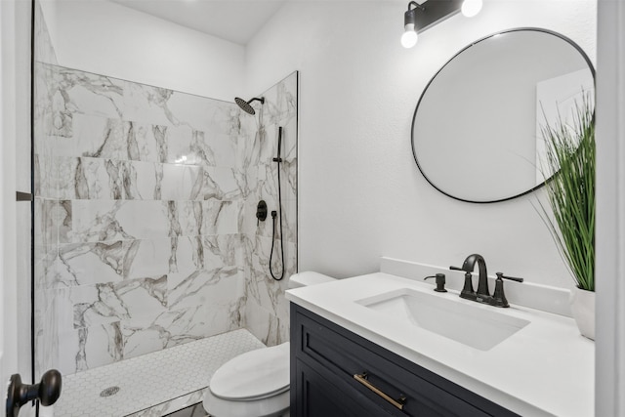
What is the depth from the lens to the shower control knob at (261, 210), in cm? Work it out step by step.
Opposite edges: (263, 200), (260, 221)
True span across the line of sight ≈ 18.4 cm
Apparent span = √((263 - 260)² + (221 - 200)²) = 21 px
Focal length ≈ 300 px
Depth = focal length · true span / apparent span = 300 · 18.4 / 21 = 262.9 cm
